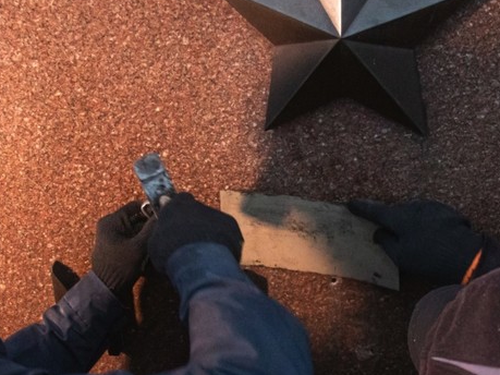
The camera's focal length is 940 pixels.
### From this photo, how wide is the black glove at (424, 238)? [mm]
I'd estimate 102 mm.

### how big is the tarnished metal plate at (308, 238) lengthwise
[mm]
Around 260 mm, longest side.

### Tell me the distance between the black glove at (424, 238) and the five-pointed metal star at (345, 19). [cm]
About 30.3 cm, straight-line.

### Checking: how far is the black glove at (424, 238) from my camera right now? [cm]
123.5 cm from the camera.

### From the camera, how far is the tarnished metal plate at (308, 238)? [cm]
The depth is 133.2 cm.

